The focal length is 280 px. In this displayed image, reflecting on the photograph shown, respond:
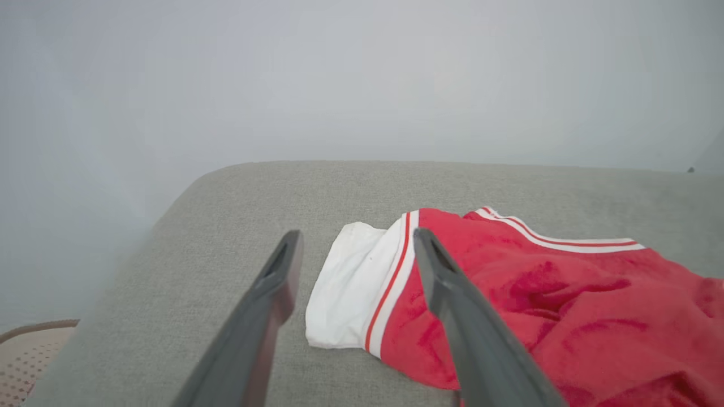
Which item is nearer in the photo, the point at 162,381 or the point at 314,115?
the point at 162,381

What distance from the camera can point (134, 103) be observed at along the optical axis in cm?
52.0

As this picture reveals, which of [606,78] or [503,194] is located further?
[606,78]

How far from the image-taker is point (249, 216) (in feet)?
1.06

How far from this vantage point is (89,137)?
0.55m

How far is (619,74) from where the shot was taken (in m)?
0.46

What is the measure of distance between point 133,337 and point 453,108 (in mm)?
539

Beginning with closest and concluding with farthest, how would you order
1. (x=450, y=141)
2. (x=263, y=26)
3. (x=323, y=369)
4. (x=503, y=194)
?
(x=323, y=369) → (x=503, y=194) → (x=263, y=26) → (x=450, y=141)

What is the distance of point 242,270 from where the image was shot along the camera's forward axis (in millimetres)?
263

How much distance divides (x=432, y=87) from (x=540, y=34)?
18.3 centimetres

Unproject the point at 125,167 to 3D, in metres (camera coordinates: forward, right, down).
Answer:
(0.615, -0.540, -0.065)

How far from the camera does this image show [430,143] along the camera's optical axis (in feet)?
1.81

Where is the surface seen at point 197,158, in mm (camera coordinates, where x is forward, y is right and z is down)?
(594, -356, -81)

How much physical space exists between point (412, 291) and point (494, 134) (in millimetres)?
431

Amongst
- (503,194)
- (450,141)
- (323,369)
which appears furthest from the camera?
(450,141)

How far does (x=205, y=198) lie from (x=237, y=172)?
60 millimetres

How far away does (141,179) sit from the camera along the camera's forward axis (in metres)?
0.63

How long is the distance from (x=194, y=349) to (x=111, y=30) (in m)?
0.55

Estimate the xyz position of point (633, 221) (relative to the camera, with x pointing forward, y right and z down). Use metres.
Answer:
(0.287, 0.294, 0.027)

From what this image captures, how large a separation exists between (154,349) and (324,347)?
0.14 metres

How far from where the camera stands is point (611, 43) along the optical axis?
43.1cm

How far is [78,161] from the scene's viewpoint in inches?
21.17

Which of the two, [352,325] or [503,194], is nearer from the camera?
[352,325]
